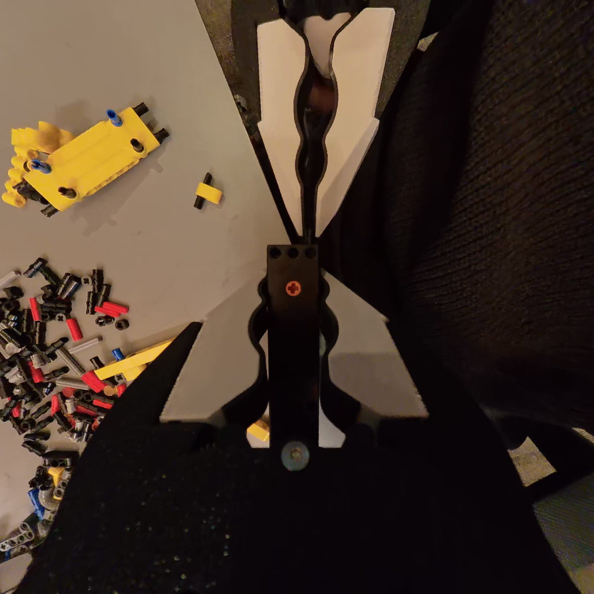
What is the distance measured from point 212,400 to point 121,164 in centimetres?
16.3

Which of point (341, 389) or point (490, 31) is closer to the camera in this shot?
point (341, 389)

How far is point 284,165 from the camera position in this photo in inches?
5.37

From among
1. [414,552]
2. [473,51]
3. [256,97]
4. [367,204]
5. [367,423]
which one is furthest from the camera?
[367,204]

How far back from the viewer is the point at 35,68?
159mm

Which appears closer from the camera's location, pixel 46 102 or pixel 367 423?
pixel 367 423

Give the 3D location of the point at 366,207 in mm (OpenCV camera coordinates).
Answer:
(64, -82, 230)

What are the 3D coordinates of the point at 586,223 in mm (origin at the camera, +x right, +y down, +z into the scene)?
(145, -37, 125)

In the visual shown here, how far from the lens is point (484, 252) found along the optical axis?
0.155 m

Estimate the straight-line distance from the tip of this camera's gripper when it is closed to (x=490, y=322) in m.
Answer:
0.136

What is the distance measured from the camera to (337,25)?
12.6 centimetres

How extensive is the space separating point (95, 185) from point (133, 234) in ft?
0.107

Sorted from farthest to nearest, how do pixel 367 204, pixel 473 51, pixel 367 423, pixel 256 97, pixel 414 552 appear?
pixel 367 204 → pixel 473 51 → pixel 256 97 → pixel 367 423 → pixel 414 552

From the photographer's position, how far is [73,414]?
0.176 meters

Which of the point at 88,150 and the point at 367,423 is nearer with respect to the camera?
the point at 367,423

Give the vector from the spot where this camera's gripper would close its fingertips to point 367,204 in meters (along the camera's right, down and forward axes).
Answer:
(0.064, -0.071, 0.077)

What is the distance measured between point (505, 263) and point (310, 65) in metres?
0.154

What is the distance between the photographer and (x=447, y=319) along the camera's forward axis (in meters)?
0.186

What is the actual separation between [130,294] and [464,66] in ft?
0.884

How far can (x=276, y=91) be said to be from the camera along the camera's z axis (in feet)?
0.416

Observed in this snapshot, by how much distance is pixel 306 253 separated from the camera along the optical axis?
112 mm

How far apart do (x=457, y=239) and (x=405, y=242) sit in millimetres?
40

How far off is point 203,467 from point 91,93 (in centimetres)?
22.9

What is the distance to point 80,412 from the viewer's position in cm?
17.8

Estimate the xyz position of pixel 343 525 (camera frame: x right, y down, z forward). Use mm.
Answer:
(8, 39, 43)

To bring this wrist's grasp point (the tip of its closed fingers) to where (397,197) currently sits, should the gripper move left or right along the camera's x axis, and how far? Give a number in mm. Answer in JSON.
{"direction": "right", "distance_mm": 84}

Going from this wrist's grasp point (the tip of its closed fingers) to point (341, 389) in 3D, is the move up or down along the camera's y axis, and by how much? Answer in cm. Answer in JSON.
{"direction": "down", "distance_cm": 4.0}
